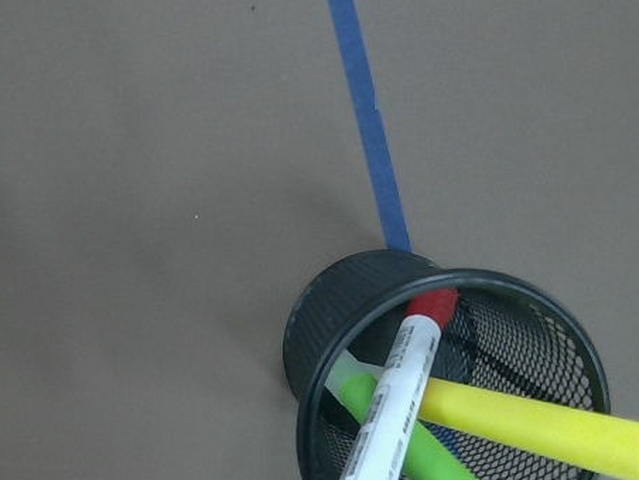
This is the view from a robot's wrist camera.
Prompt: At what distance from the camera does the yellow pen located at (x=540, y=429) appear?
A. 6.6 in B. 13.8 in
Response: A

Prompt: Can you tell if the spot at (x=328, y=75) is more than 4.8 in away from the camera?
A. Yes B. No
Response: A

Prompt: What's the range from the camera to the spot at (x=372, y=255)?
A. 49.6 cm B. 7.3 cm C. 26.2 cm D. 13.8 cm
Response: C

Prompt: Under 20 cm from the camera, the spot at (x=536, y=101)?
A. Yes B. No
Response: B

